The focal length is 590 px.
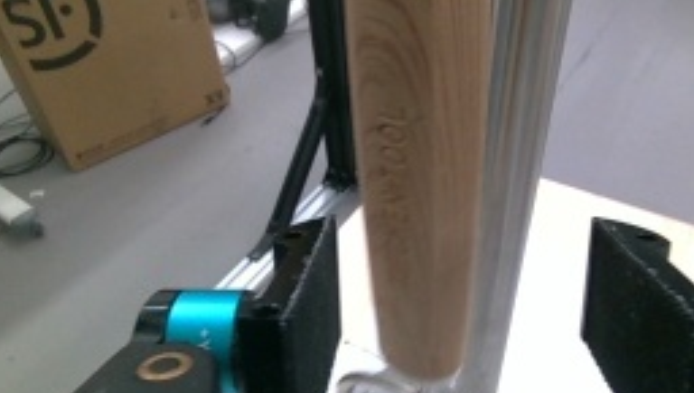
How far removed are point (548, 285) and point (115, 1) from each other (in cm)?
145.7

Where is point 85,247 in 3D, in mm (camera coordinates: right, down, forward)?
(-636, 129, 1497)

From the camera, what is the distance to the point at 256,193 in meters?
1.614

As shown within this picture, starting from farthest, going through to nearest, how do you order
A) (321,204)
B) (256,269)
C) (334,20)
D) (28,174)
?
1. (28,174)
2. (321,204)
3. (256,269)
4. (334,20)

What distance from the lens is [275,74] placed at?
210.9 cm

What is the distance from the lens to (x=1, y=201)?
1.549 metres

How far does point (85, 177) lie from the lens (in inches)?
67.99

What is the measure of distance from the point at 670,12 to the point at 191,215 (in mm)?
2025

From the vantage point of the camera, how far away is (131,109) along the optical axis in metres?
1.758

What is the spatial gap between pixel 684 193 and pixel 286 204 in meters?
1.032

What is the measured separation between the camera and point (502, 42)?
5.27 inches

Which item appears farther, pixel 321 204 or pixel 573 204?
pixel 321 204

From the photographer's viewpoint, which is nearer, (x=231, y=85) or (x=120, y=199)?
(x=120, y=199)

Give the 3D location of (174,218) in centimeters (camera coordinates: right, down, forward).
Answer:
(-43.9, 5.8, 156.1)

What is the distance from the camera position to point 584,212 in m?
0.583

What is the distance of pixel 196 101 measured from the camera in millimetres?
1885

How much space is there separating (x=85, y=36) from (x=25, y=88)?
20.7cm

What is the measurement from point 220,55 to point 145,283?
1.019 m

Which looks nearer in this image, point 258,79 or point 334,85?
point 334,85

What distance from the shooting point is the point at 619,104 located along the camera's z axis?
1810 millimetres

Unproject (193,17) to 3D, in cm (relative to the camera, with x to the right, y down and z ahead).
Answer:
(-43.0, -50.6, 175.2)

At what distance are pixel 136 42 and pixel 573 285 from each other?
1496mm

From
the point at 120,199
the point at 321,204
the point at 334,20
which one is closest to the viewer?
the point at 334,20
